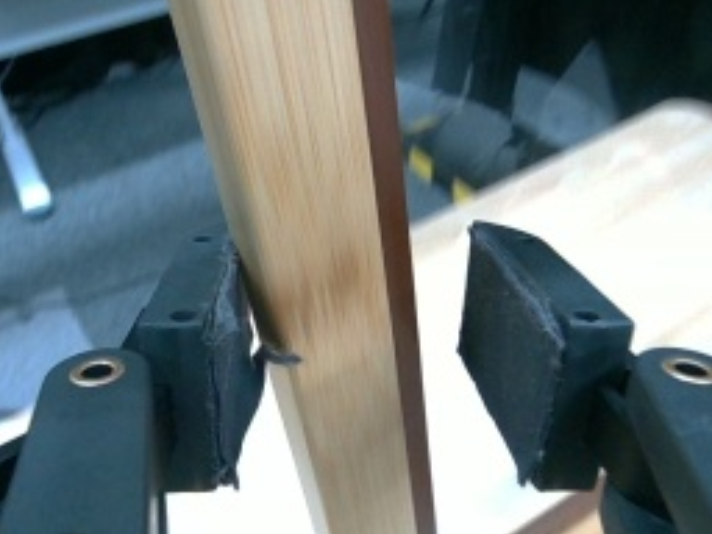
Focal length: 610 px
what depth is the point at x=557, y=45 at
Give it in m. A rough figure will do. -> The distance from the camera to the point at x=557, y=45 is 1.4 m.
How much distance separates the camera from the point at x=140, y=260? Give it in m. A rough figure will do. -> The z-distance from the camera to the point at x=140, y=260 is 1.3 m.
Depth-wise, how much farther is the point at x=426, y=18 than the point at x=518, y=524? Give it in m. A rough figure will do. -> From the camera, the point at x=426, y=18 is more distant than the point at x=518, y=524 by 2.1 m.
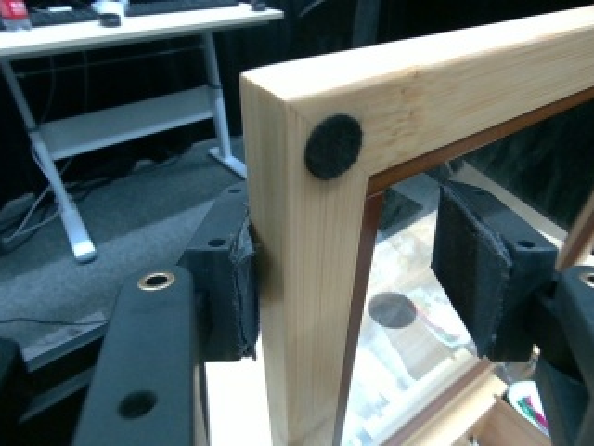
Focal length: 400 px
what depth is the point at x=134, y=222 at
Give it in m. A rough figure will do. -> The distance from the camera to the point at x=134, y=222 is 1.7 m.
How much distance separates the camera from the point at x=212, y=168? Give it in m. A rough figure will do. -> The z-distance from the camera to the point at x=212, y=168 is 2.1 m.
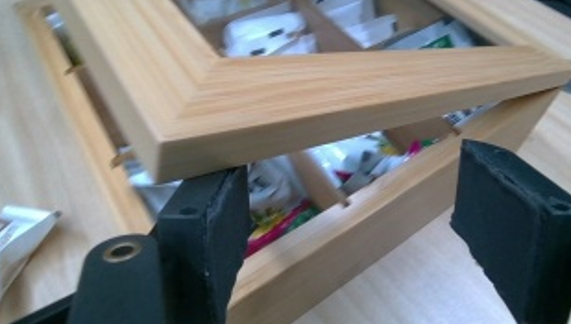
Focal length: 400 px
what depth is the point at x=488, y=37 at
Give it in m. A rough figure will do. -> The distance from the camera to the point at x=488, y=37 is 0.2 m.
How much distance separates the camera from the point at x=551, y=87? Give it in m. A rough figure will do. -> The z-distance from the camera to the point at x=551, y=87 is 0.2 m.
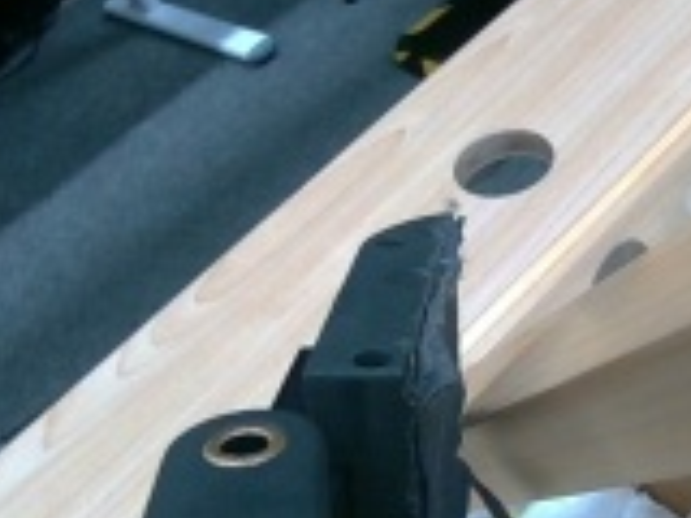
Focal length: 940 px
what depth is the point at x=170, y=252 at
Give it in m. A rough figure will do. -> The distance from the camera to the point at x=170, y=252 is 1.6 m.
How much distance separates the camera from the point at x=304, y=192? Give it in m. A rough figure will do. -> The z-distance from the camera to the point at x=304, y=192 is 0.5 m.
